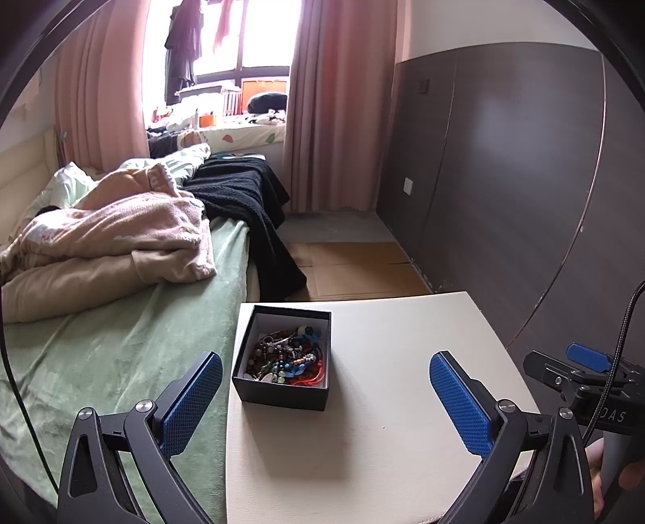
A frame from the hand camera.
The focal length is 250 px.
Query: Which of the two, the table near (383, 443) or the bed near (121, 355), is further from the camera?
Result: The bed, I'd say.
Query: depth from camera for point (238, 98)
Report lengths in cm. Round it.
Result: I'd say 173 cm.
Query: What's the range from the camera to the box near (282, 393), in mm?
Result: 242 mm or so.
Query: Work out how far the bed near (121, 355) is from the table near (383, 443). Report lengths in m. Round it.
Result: About 0.39 m apart.
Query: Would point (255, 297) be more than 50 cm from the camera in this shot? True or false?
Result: True.
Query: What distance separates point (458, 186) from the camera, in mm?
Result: I'd say 883 mm.
